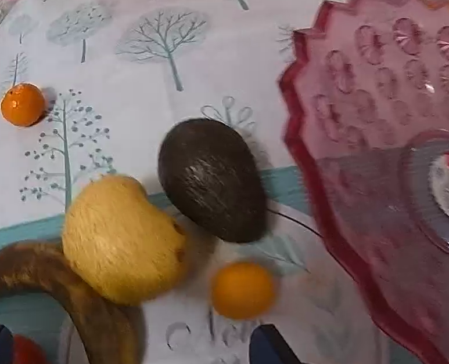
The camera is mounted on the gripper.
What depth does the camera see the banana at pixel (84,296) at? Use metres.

The camera is 0.178m from the banana at pixel (84,296).

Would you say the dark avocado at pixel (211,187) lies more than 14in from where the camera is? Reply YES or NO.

NO

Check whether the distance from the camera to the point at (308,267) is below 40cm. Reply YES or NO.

YES

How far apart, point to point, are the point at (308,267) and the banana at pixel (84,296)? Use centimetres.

13.3cm

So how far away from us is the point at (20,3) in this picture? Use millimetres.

416mm or so.

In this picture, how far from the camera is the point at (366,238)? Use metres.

0.162m.

